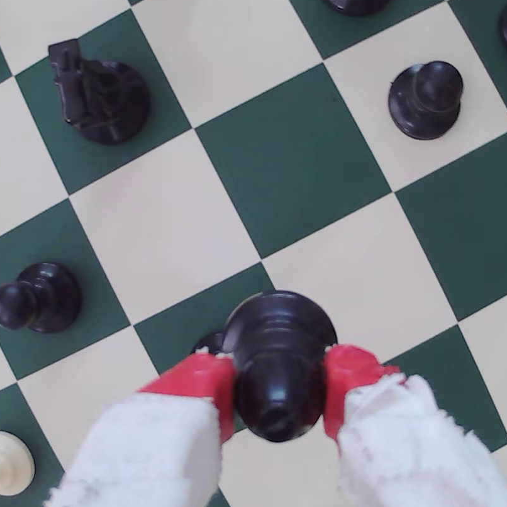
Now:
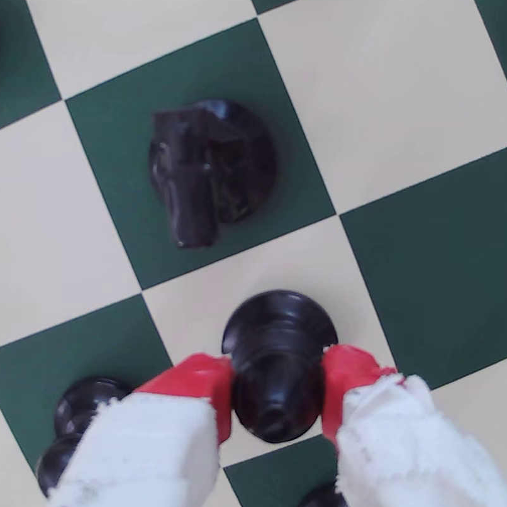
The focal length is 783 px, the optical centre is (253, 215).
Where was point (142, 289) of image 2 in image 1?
[69, 195]
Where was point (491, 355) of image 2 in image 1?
[319, 220]
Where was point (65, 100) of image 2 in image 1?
[14, 76]
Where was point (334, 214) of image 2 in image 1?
[191, 128]
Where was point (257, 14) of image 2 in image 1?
[130, 6]
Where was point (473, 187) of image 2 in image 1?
[286, 99]
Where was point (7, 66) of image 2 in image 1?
out of view
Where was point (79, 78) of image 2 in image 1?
[23, 61]
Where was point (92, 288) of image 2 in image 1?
[36, 199]
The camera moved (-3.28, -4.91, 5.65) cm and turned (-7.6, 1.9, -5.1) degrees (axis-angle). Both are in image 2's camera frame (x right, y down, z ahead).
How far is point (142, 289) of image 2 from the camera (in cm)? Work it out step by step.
Same point in image 1: (69, 195)
Lens distortion: small
With the camera's turn undone = (69, 195) rotated by (7.6, -1.9, 5.1) degrees = (46, 72)
Parallax in y = 72 - 289 = -217 px
Pixels from centre = 72 - 215 = -143 px
Depth = (focal length * move down - pixels from centre * move ahead) / parallax = (783 * (-4.91) - (-143) * 5.65) / (-217) = (-3844.53 - (-807.95)) / (-217) = -3036.58 / (-217) = 14.0 cm
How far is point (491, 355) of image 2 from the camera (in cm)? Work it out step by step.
Same point in image 1: (319, 220)
Lens distortion: too large to triangulate
Depth by eye ~ 13.6 cm
